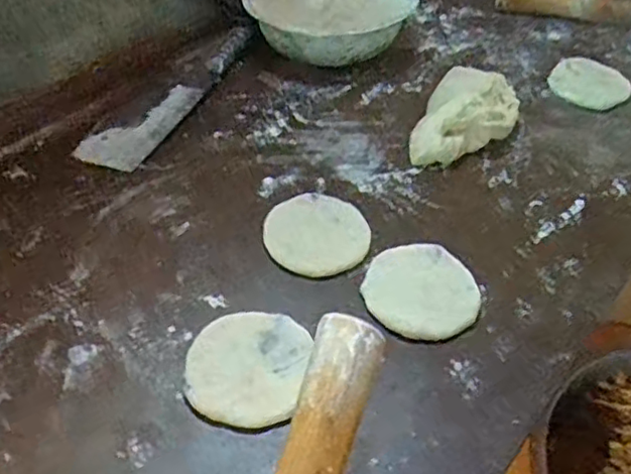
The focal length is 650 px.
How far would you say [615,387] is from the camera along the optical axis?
0.664 m

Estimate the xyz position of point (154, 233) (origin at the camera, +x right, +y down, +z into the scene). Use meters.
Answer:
(-0.156, -0.003, 0.633)

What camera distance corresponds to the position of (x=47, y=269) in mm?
592

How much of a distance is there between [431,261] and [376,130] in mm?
225

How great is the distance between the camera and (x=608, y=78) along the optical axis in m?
0.887

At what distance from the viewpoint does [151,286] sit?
58.4cm

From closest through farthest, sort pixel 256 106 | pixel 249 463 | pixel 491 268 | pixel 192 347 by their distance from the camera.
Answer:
pixel 249 463
pixel 192 347
pixel 491 268
pixel 256 106

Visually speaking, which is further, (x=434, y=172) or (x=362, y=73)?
(x=362, y=73)

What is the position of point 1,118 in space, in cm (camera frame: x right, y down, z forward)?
(-34.3, -12.9, 71.3)

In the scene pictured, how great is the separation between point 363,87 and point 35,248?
443mm

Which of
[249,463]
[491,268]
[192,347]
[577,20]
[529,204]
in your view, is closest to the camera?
[249,463]

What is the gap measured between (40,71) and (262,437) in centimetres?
50.2

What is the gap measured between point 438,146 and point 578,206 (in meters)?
0.160

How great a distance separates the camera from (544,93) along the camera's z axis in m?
0.849

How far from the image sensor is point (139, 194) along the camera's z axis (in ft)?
2.218

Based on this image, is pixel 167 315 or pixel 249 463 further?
pixel 167 315

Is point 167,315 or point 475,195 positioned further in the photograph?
point 475,195

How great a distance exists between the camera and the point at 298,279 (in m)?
0.598

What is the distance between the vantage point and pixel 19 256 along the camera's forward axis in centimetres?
60.1

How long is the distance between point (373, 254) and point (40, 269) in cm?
30.5

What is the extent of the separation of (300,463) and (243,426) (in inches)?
5.52

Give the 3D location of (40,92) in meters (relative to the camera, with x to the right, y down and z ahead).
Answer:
(-0.310, -0.163, 0.737)

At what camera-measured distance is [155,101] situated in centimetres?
79.4
